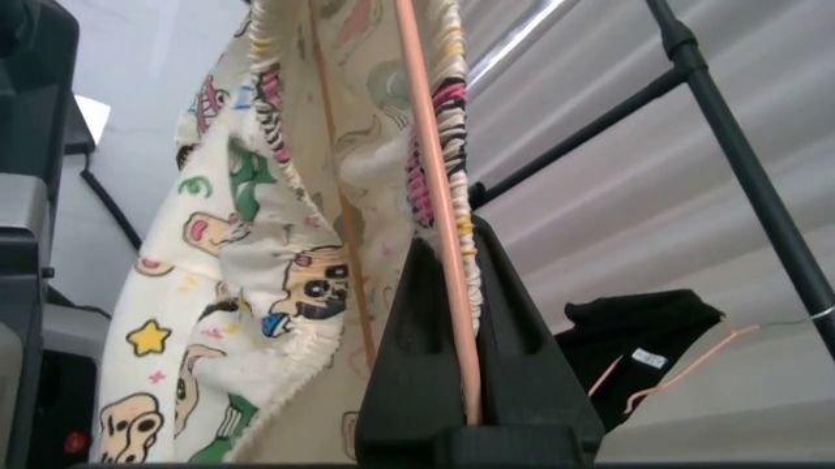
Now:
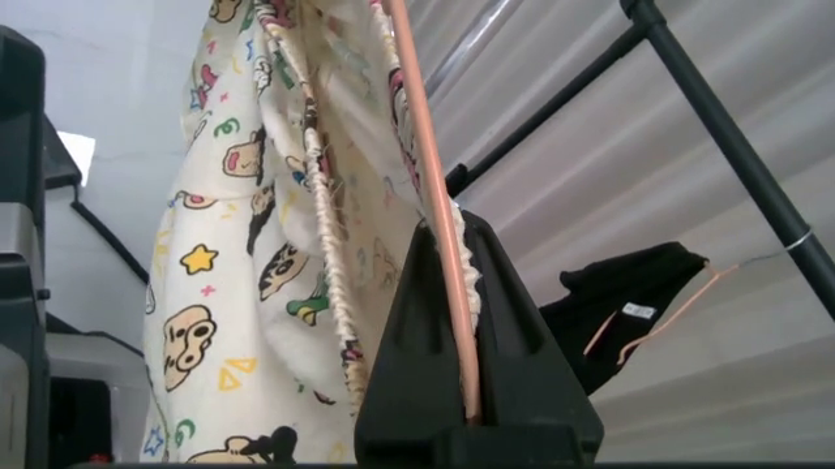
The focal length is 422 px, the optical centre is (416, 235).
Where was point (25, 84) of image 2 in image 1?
[57, 53]
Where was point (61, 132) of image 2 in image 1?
[80, 96]
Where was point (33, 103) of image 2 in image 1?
[62, 76]
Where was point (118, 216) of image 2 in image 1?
[126, 191]
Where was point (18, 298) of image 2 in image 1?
[22, 275]
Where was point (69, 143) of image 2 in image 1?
[86, 110]
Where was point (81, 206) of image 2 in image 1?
[90, 176]
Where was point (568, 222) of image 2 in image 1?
[576, 251]
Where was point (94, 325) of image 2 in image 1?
[89, 297]
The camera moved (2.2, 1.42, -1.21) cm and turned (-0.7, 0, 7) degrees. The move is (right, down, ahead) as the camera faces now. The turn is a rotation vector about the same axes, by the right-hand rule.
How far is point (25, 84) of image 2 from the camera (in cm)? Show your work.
In image 1: (57, 53)
Lens distortion: too large to triangulate
Depth ≈ 41.4 cm
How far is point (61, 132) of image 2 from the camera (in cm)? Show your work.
In image 1: (80, 96)
Lens distortion: small
Without the rotation = (80, 96) rotated by (0.7, 0, -7) degrees = (64, 132)
Shift in x = 64 - 61 = 3 px, too small to triangulate
Depth ≈ 110.5 cm
